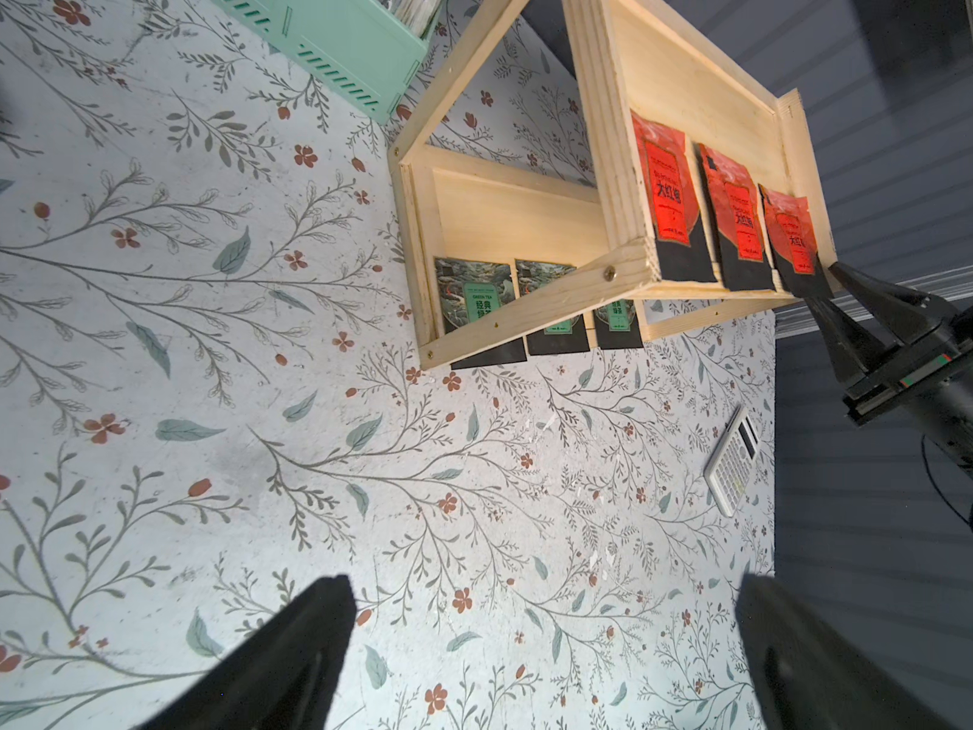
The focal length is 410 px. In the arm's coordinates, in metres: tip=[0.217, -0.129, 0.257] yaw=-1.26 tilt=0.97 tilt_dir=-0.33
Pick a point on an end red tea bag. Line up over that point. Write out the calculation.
End red tea bag: pixel (680, 236)
Where the gripper would land: (299, 520)
Gap right in the image ≈ 0.117 m
Gap up in the image ≈ 0.142 m
Image right, in the arm's axes = (cos(yaw), sin(yaw)) = (cos(-1.26), sin(-1.26)) = (0.306, -0.952)
Image up, in the arm's axes = (-sin(yaw), cos(yaw)) = (0.952, 0.306)
Move = gap right × image right + gap up × image up = 0.117 × (0.306, -0.952) + 0.142 × (0.952, 0.306) = (0.171, -0.068) m
Target = tip + move = (0.217, -0.129) + (0.171, -0.068) = (0.388, -0.197) m
Length of the move = √(0.171² + (-0.068)²) = 0.184 m
Lined up before the move (within 0.02 m)? 0.184 ≥ 0.02, so no
